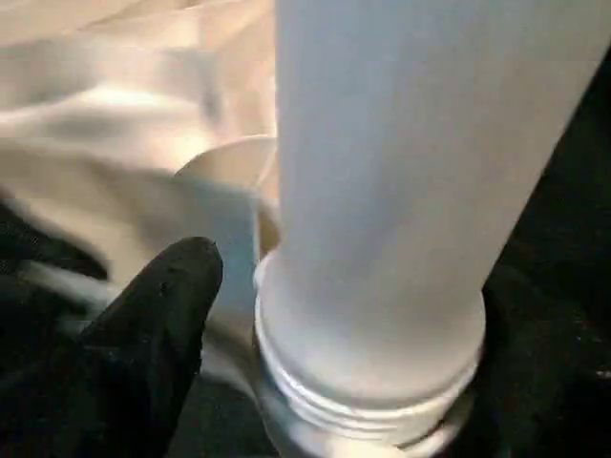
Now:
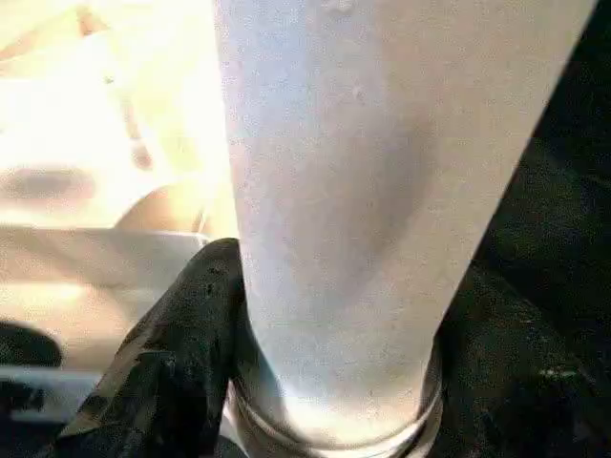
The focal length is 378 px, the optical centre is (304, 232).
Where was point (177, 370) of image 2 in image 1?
on the gripper
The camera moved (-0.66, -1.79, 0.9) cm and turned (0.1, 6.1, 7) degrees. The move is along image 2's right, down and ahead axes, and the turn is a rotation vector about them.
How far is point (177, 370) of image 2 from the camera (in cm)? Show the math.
In image 1: it moves with the camera, so can't triangulate
Depth by eye ≈ 6.0 cm
